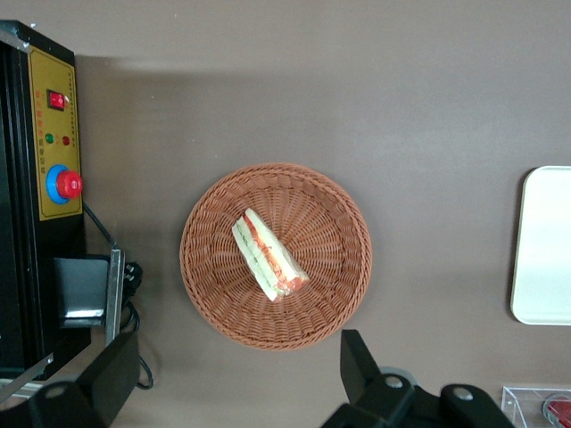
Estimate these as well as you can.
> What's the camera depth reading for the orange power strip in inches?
orange power strip not visible
> Along the viewing direction, how far away is the surface at (258, 226) in inches?
20.3 inches
> Give the pixel coordinates of the sandwich.
(269, 256)
> Do you have the basket in sight? Reply YES or NO.
YES
> Under 12 inches from the camera, the surface at (343, 245)? Reply YES or NO.
NO
